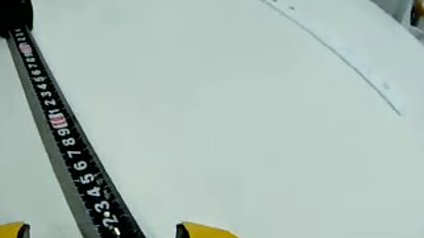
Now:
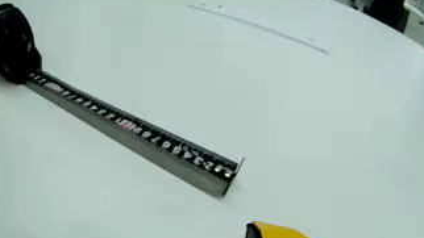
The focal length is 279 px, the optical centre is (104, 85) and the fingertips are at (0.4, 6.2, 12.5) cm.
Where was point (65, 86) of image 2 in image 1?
[37, 51]
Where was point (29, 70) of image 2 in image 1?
[18, 24]
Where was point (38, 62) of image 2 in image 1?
[30, 17]
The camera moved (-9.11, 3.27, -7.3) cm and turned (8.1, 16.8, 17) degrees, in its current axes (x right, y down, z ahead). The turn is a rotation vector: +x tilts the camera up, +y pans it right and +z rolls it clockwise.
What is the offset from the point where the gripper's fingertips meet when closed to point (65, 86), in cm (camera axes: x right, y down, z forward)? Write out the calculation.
In image 1: (37, 51)
Lens distortion: small
Without the rotation = (37, 51) rotated by (-8.1, -16.8, -17) degrees = (-60, 125)
Shift in x = -60 − 65 = -125 px
Pixels from centre = -60 − 104 = -164 px
Depth = (focal length × move right − pixels from centre × move ahead) / shift = (279 × (-9.11) − (-164) × (-7.3)) / (-125) = (-2541.69 − 1197.2) / (-125) = -3738.89 / (-125) = 29.9 cm
Right of the camera = (x − centre x) × depth / focal length = (65 − 104) × 29.9 / 279 = -4.2 cm
Down from the camera = (y − centre y) × depth / focal length = (86 − 85) × 29.9 / 279 = 0.1 cm
Offset = (right, down, depth) − fingertips = (-4.2, 0.1, 29.9) − (0.4, 6.2, 12.5) = (-4.6, -6.1, 17.4) cm
Between the fingers? no
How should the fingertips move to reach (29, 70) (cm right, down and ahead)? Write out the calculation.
In image 1: (18, 24)
Lens distortion: small
Without the rotation = (18, 24) rotated by (-8.1, -16.8, -17) degrees = (-91, 103)
Shift in x = -91 − 29 = -120 px
Pixels from centre = -91 − 104 = -195 px
Depth = (focal length × move right − pixels from centre × move ahead) / shift = (279 × (-9.11) − (-195) × (-7.3)) / (-120) = (-2541.69 − 1423.5) / (-120) = -3965.19 / (-120) = 33.0 cm
Right of the camera ≈ -9.1 cm
Down from the camera ≈ -1.8 cm
Offset = (right, down, depth) − fingertips = (-9.1, -1.8, 33.0) − (0.4, 6.2, 12.5) = (-9.5, -8.0, 20.5) cm
Between the fingers? no
